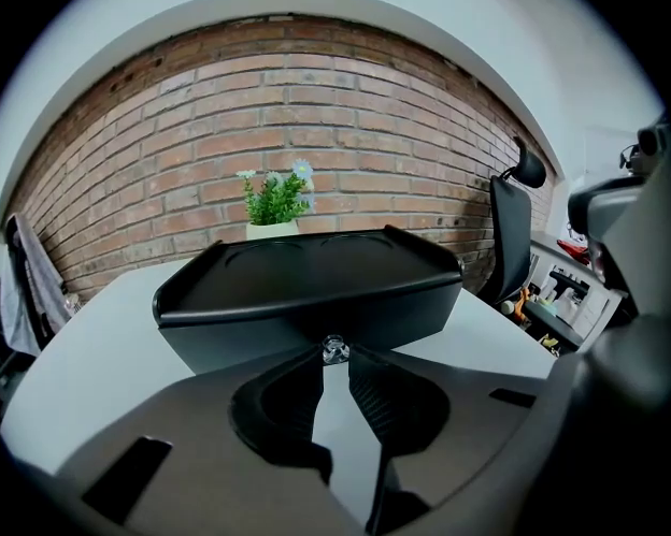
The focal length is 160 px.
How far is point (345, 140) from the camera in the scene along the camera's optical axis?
0.368m

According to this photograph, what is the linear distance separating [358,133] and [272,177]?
27.4 centimetres

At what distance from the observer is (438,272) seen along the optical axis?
0.128m

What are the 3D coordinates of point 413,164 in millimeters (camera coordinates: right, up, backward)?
(253, 332, -441)

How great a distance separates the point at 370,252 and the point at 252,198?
0.268 m

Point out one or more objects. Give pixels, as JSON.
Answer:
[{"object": "small clear knob", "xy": [334, 347]}]

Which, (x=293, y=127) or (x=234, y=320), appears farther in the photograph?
(x=293, y=127)

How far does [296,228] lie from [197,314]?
0.852 ft

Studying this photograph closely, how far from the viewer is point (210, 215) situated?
357 mm

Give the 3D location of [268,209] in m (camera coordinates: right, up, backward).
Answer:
(-0.132, 0.114, -0.293)

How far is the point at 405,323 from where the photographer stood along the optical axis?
0.444ft

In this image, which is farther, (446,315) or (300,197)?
(300,197)

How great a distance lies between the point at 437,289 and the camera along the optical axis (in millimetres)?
122

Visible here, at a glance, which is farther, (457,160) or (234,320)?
(457,160)

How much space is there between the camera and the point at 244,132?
0.296 meters

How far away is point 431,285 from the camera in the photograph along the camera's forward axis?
0.120 meters

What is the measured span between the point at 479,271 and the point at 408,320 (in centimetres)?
104.9

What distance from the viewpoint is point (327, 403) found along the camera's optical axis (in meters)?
0.106
